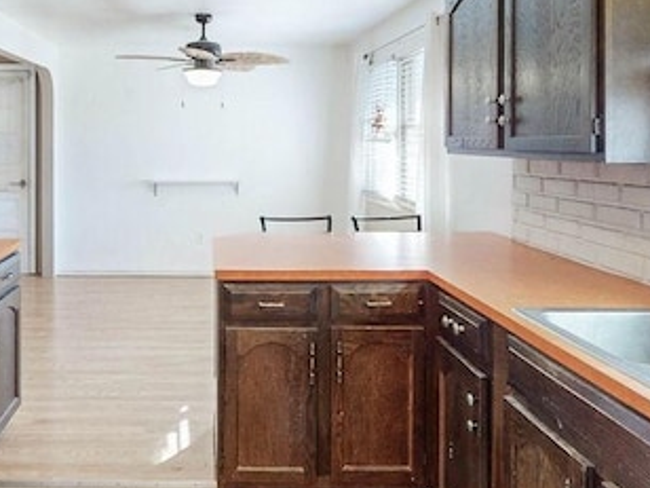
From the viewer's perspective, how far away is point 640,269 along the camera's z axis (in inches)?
102

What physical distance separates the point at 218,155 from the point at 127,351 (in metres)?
3.01

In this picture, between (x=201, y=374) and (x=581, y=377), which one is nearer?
(x=581, y=377)

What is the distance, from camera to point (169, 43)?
21.3ft

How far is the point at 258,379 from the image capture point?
266 centimetres

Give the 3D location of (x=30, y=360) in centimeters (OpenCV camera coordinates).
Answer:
(-182, 73, 429)

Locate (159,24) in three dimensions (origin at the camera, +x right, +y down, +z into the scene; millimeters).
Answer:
(-1324, -1763, 5567)

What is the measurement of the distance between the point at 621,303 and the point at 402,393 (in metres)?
0.85

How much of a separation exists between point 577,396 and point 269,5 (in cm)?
398

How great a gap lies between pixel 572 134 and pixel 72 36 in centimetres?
498

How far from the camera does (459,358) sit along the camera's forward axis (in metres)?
2.46

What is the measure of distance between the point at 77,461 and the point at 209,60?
9.65 feet

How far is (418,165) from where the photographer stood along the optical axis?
5.12m

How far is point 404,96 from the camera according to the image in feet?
18.2

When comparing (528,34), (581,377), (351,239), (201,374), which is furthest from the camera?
(201,374)

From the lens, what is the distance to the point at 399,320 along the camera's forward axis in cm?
273

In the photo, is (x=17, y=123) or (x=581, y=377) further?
(x=17, y=123)

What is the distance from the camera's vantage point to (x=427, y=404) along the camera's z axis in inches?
108

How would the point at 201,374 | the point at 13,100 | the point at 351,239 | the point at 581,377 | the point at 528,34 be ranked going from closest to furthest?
1. the point at 581,377
2. the point at 528,34
3. the point at 351,239
4. the point at 201,374
5. the point at 13,100

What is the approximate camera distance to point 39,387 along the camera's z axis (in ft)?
12.5

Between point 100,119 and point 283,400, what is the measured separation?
5.00 metres

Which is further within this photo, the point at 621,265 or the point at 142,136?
the point at 142,136

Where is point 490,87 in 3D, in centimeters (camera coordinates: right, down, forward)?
(61, -60, 288)
